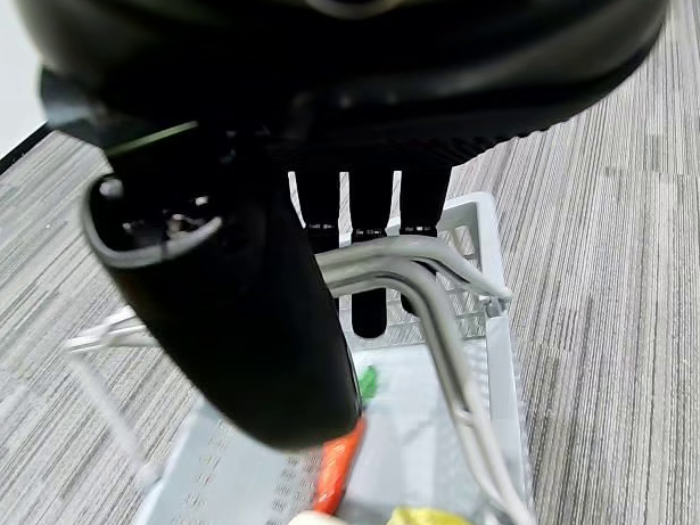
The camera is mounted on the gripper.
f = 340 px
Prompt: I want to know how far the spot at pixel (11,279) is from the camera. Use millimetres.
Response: 1153 mm

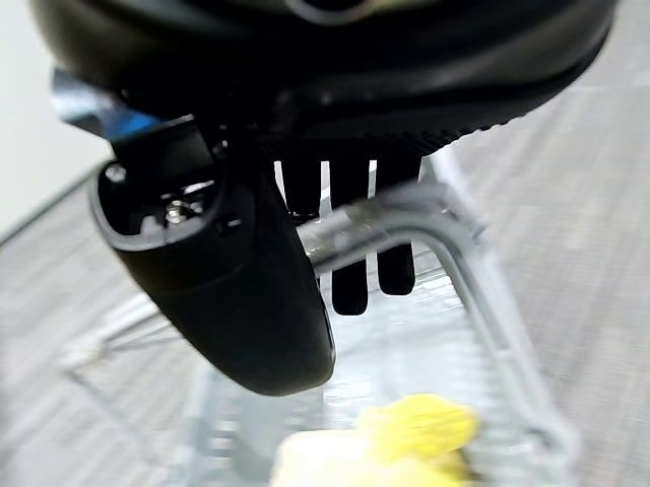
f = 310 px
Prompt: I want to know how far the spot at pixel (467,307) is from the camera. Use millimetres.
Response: 150 mm

